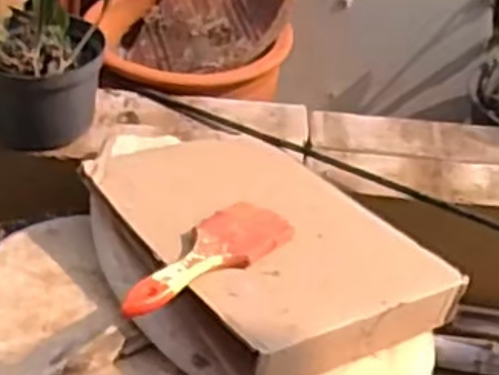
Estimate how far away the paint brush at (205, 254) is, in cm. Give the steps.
Opposite edges: (120, 308), (290, 224)
Physical span across the line of sight: about 16.4 cm
Span in pixels = sqrt((290 - 120)^2 + (308 - 224)^2) = 190 px
Focal length: about 870 px
Distance = focal length * physical span / span in pixels = 870 * 16.4 / 190 = 75.1 cm
